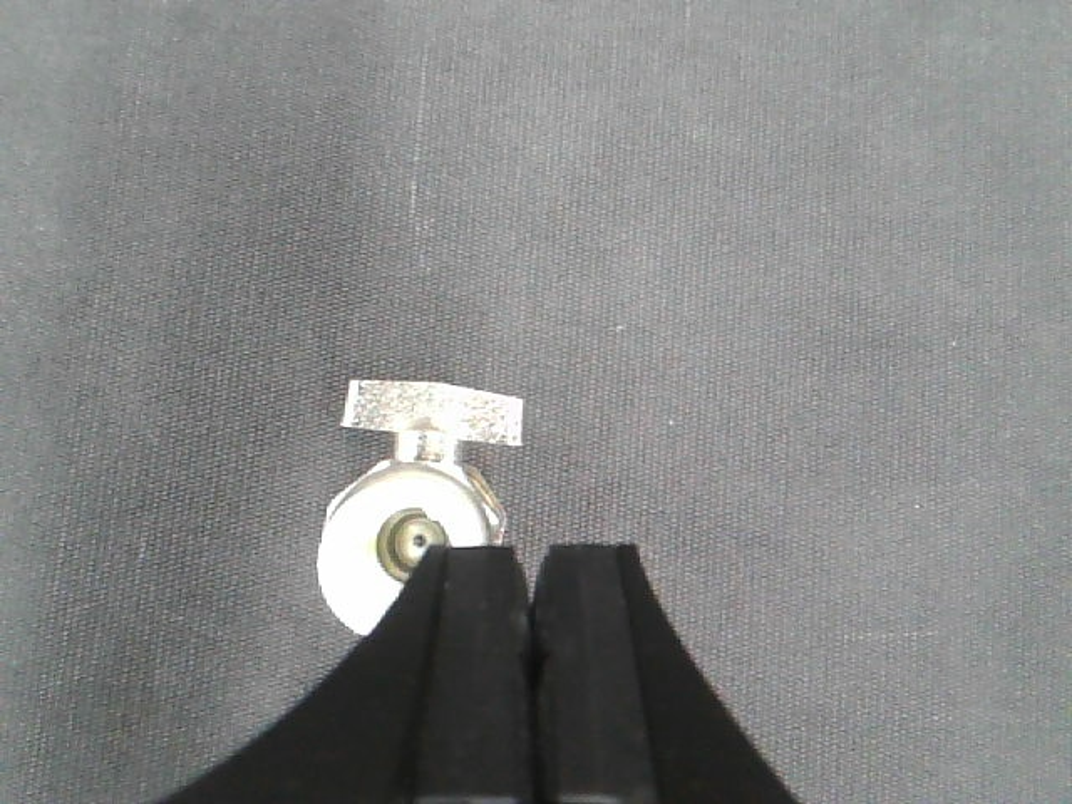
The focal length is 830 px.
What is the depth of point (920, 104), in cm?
28.2
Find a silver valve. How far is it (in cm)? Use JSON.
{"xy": [422, 498], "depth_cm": 19.0}
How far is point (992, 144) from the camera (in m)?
0.281
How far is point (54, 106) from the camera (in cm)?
27.5
